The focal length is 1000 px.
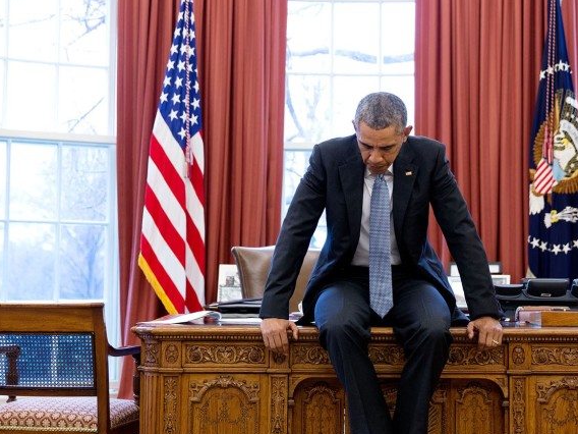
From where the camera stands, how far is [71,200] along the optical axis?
6265 millimetres

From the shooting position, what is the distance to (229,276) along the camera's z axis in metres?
5.68

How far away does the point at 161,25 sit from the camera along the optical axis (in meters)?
6.12

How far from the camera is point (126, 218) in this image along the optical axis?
6.08 m

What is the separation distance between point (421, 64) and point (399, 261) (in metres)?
2.97

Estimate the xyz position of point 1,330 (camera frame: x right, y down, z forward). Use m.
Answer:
(-0.97, 0.38, 3.43)

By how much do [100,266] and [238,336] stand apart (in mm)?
3169

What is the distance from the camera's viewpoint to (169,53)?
6011mm

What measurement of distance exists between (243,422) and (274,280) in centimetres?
48

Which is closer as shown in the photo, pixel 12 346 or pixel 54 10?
pixel 12 346

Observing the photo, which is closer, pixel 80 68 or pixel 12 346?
pixel 12 346

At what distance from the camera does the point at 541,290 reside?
12.9ft

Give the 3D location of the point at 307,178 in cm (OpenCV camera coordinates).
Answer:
(7, -13, 346)

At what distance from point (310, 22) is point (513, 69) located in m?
1.37

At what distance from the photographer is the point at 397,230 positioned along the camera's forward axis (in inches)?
133

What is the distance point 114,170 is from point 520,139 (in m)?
2.52

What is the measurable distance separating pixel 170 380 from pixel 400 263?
874 mm

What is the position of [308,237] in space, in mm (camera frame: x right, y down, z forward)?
(69, 72, 3428)

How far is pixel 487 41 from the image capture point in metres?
6.05

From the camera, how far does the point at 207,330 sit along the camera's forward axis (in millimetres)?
3292

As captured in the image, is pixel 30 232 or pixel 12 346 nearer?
pixel 12 346
